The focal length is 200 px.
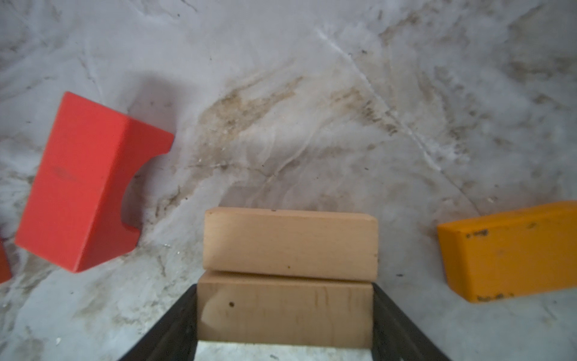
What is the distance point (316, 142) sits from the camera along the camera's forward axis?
100 mm

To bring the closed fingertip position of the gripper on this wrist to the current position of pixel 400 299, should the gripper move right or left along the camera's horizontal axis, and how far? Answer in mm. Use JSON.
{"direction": "right", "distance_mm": 57}

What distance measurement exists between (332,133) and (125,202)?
113 mm

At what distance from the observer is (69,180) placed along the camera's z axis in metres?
0.077

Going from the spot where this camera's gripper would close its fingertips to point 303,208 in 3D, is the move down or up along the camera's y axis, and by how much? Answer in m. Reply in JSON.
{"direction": "up", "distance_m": 0.037}

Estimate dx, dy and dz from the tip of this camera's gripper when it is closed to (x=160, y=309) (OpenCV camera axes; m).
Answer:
(-0.064, 0.013, 0.011)

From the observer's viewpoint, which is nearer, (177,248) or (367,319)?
(367,319)

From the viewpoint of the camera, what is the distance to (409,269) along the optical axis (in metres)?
0.096

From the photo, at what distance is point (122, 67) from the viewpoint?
0.108 m

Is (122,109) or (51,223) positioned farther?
(122,109)

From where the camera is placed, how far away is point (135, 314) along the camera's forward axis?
106mm

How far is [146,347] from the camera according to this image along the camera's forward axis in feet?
0.200

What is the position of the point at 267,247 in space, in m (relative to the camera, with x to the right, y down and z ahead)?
(-0.007, 0.027, 0.087)

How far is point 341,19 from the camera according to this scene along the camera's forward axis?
3.91 inches

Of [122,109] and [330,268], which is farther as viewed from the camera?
[122,109]

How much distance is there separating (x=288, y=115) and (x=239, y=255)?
6.6 cm

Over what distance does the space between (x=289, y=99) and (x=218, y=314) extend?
9.5cm

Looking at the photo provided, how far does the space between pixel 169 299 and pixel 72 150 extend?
77 mm

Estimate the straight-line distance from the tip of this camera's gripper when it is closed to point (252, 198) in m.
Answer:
0.045

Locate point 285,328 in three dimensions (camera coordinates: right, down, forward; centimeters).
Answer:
(0.0, 5.6, 8.1)

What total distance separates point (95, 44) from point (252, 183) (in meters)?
0.111

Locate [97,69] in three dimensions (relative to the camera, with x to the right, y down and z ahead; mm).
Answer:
(-100, -55, 109)

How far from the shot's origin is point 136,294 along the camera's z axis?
0.106 m

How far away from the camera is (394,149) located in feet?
0.319

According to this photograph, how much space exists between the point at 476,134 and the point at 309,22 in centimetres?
9.4
